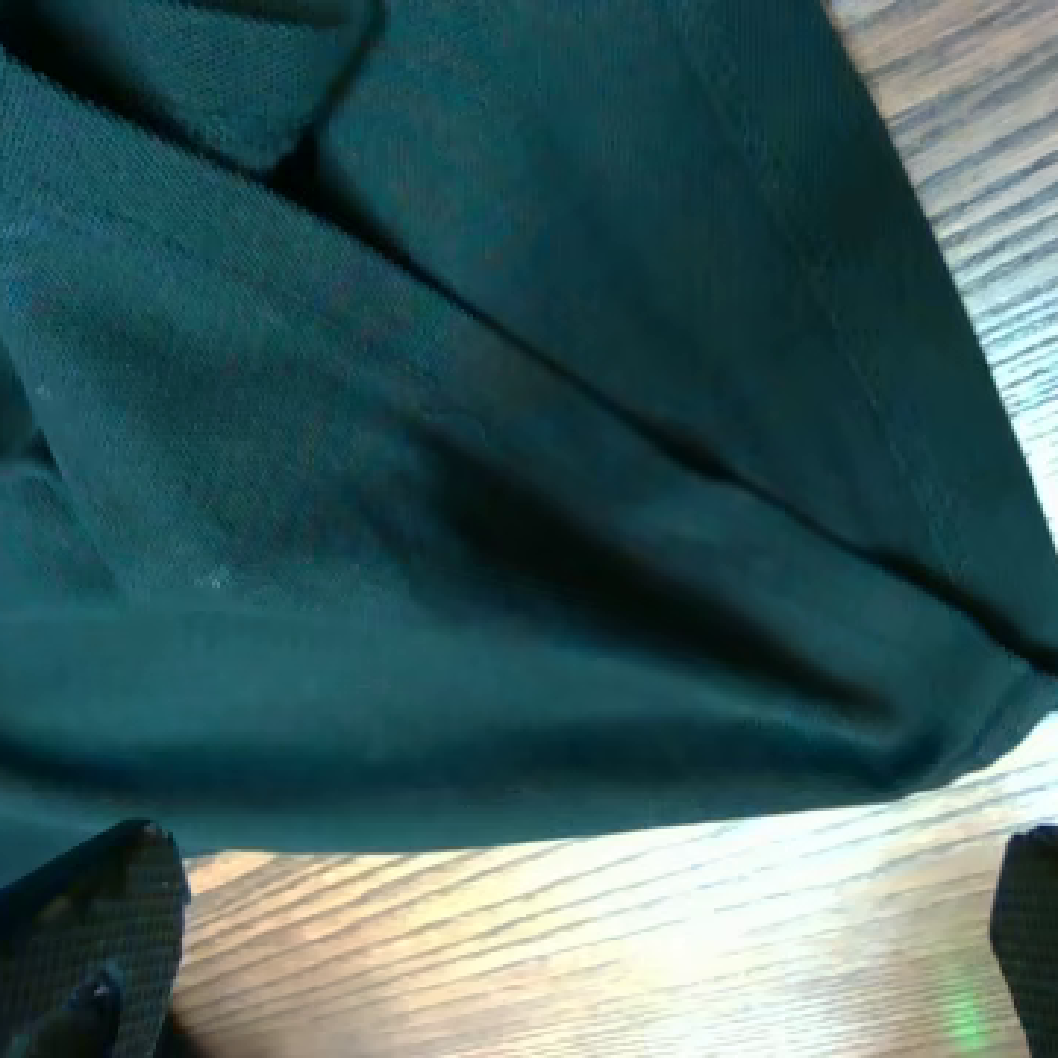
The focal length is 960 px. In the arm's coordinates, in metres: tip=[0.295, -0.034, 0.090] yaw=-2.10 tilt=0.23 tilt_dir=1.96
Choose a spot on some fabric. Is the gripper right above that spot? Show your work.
Fabric: at (339, 456)
Where the gripper would land: (666, 411)
Gap right in the image ≈ -0.062 m
Gap up in the image ≈ -0.011 m
Image right, in the arm's axes = (cos(yaw), sin(yaw)) = (cos(-2.10), sin(-2.10)) = (-0.505, -0.863)
Image up, in the arm's axes = (-sin(yaw), cos(yaw)) = (0.863, -0.505)
Move = gap right * image right + gap up * image up = -0.062 * (-0.505, -0.863) + (-0.011) * (0.863, -0.505) = (0.022, 0.059) m
New position = tip + move = (0.295, -0.034) + (0.022, 0.059) = (0.317, 0.025) m
Length of the move = sqrt(0.022^2 + 0.059^2) = 0.063 m
Lined up (within 0.02 m)? 0.063 >= 0.02, so no
